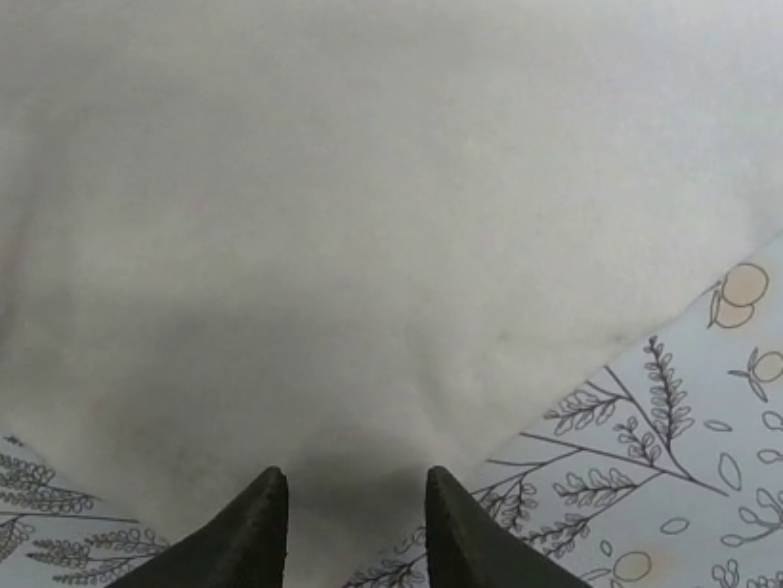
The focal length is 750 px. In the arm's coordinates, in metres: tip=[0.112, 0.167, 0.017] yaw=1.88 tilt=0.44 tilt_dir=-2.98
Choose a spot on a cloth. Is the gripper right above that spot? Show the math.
Cloth: at (197, 205)
Where the gripper would land: (352, 466)
Offset right in the picture: about -0.027 m
Offset up in the picture: about 0.055 m
Picture right, in the arm's axes = (cos(yaw), sin(yaw)) = (cos(1.88), sin(1.88)) = (-0.304, 0.953)
Picture up, in the arm's axes = (-sin(yaw), cos(yaw)) = (-0.953, -0.304)
Move = offset right * picture right + offset up * picture up = -0.027 * (-0.304, 0.953) + 0.055 * (-0.953, -0.304) = (-0.044, -0.042) m
Goal = tip + move = (0.112, 0.167) + (-0.044, -0.042) = (0.068, 0.125) m
Distance to move = sqrt((-0.044)^2 + (-0.042)^2) = 0.061 m
Lined up (within 0.02 m)? 0.061 >= 0.02, so no
